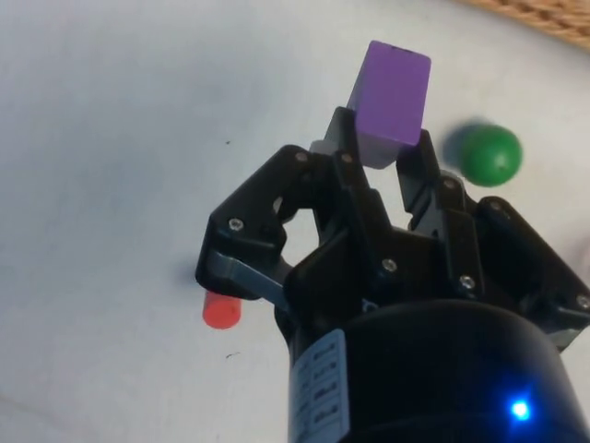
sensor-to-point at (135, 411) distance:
57.0 centimetres
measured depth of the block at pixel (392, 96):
21.6 centimetres
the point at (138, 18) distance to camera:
35.0 centimetres
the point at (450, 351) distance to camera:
11.0 centimetres
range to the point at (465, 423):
9.8 centimetres
